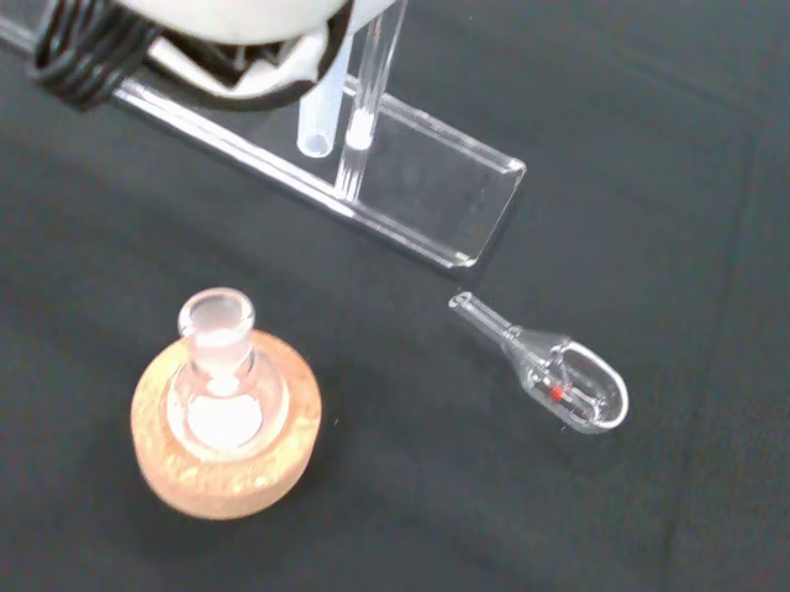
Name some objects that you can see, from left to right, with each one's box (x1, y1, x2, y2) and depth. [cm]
clear acrylic rack: [0, 0, 526, 270], 46.1 cm
round wooden stand: [131, 331, 321, 519], 30.0 cm
clear glass bulb: [167, 287, 289, 461], 30.6 cm
clear glass bulb: [449, 292, 628, 433], 39.4 cm

